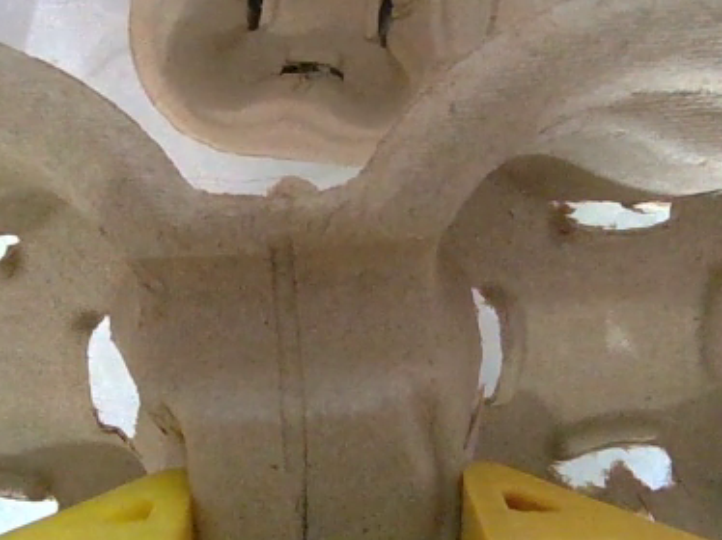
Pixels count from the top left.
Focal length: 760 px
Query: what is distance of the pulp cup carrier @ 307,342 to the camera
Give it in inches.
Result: 3.1
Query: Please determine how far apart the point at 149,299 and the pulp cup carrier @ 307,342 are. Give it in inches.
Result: 0.7
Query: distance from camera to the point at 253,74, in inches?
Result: 9.9
